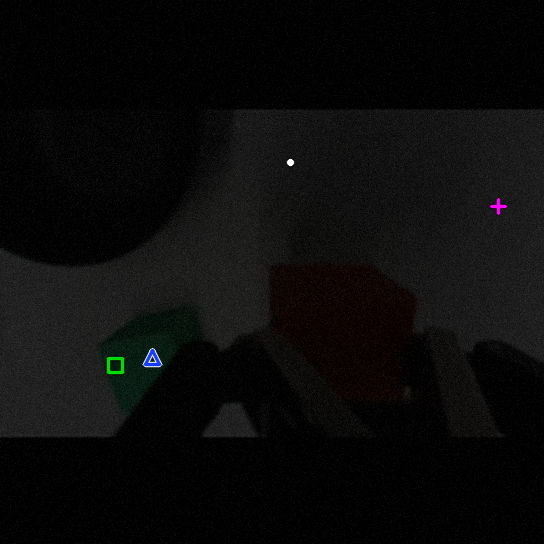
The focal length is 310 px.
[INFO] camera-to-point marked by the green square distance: 0.213 meters.
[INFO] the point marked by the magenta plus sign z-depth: 0.222 meters.
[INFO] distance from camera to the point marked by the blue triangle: 0.210 meters.
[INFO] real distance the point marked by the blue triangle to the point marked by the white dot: 0.165 meters.
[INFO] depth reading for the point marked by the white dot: 0.224 meters.
